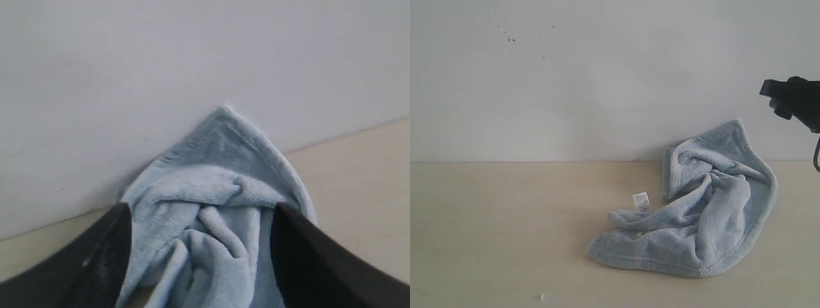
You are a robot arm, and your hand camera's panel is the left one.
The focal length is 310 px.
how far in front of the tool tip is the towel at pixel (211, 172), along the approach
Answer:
29.5 centimeters.
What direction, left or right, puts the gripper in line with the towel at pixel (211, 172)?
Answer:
Right.
